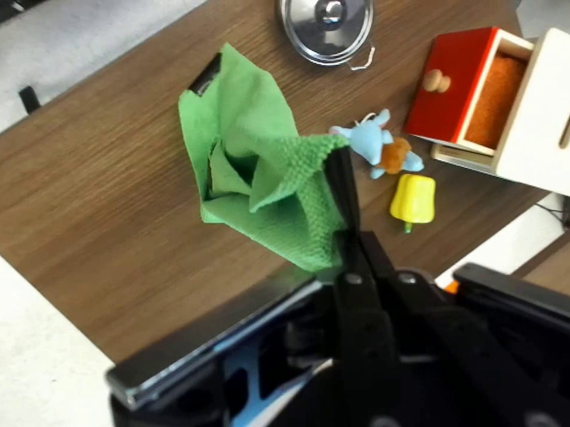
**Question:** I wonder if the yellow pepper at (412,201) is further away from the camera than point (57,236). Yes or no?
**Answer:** Yes.

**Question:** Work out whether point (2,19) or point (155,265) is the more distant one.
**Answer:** Point (2,19) is farther.

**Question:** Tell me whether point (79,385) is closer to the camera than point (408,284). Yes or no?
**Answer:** No.

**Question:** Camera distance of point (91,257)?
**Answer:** About 44.7 cm.

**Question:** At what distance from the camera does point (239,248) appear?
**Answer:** It's about 49.4 cm away.

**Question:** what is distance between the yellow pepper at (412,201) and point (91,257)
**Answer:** About 35.7 cm.

